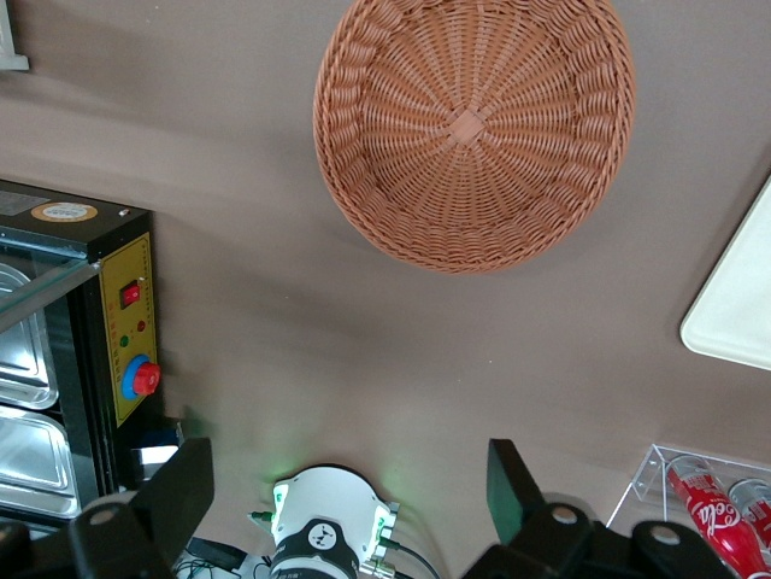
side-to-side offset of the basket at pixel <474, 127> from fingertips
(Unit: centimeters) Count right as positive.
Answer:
10.0
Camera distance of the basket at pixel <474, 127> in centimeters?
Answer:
46.9
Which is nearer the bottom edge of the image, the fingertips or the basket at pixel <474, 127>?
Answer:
the fingertips
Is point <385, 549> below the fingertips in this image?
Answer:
yes
